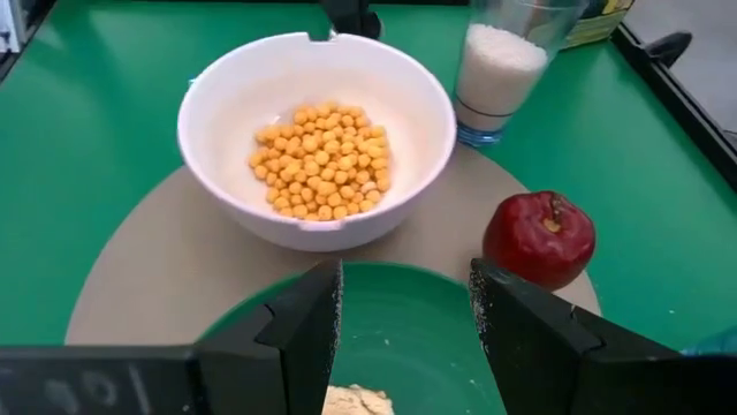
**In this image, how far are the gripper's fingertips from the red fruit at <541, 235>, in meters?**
0.151 meters.

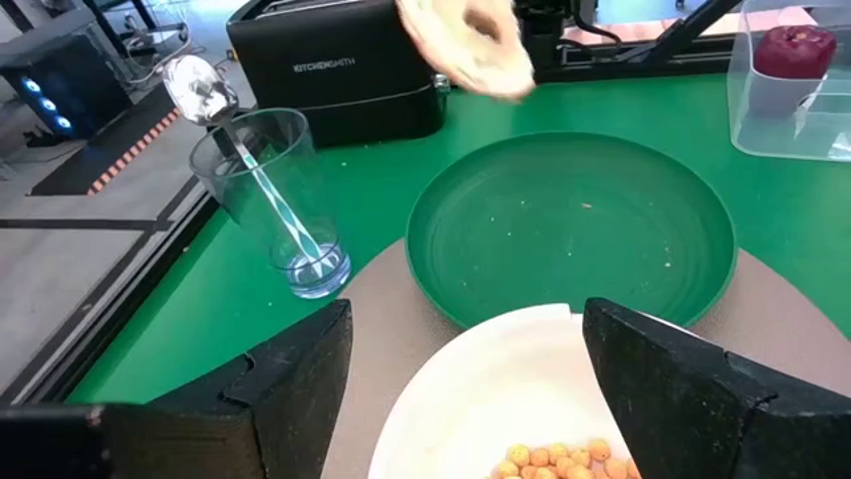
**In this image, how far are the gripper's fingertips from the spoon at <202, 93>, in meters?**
0.313 meters.

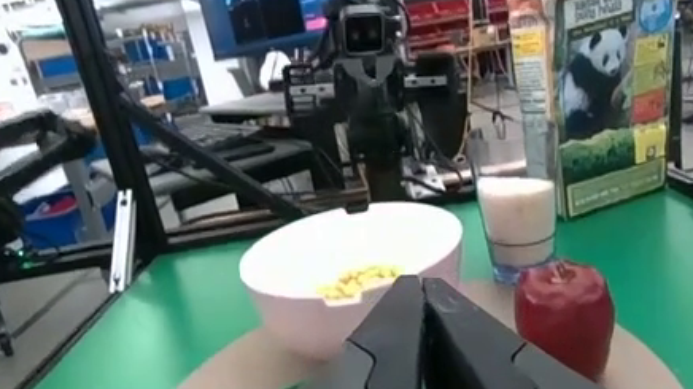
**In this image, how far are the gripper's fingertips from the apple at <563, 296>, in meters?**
0.245 meters.

